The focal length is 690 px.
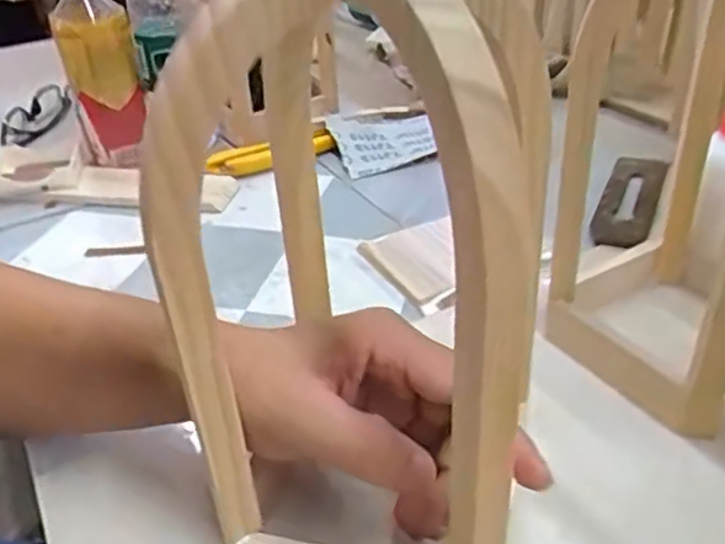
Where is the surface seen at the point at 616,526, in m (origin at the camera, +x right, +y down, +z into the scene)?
(0.117, 0.118, 0.317)

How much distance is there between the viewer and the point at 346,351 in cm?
28.5

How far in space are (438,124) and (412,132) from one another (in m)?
0.538

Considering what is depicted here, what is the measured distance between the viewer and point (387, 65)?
3.030 feet

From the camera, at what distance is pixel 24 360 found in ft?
1.086

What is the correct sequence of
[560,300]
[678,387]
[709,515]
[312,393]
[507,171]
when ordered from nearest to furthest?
1. [507,171]
2. [312,393]
3. [709,515]
4. [678,387]
5. [560,300]

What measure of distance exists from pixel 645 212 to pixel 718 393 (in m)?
0.249

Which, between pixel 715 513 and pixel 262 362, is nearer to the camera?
pixel 262 362

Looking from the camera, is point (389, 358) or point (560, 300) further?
point (560, 300)

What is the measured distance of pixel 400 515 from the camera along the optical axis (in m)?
0.295

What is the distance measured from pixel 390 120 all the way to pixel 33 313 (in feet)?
1.600

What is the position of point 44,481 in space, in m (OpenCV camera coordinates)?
(-0.166, 0.110, 0.360)

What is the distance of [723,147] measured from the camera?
43.2 centimetres

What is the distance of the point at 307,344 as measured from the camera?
293 millimetres

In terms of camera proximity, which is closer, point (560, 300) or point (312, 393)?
point (312, 393)

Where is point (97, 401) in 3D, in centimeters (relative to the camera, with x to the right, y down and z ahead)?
(-12.7, 6.3, 33.2)

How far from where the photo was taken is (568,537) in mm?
315

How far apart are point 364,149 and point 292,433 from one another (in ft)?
1.493

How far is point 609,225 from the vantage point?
21.25 inches

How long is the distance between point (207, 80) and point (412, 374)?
14.6cm

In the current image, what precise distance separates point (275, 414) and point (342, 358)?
0.121 ft

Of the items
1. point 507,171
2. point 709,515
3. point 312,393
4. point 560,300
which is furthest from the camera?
point 560,300

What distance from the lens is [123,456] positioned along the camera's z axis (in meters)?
0.380
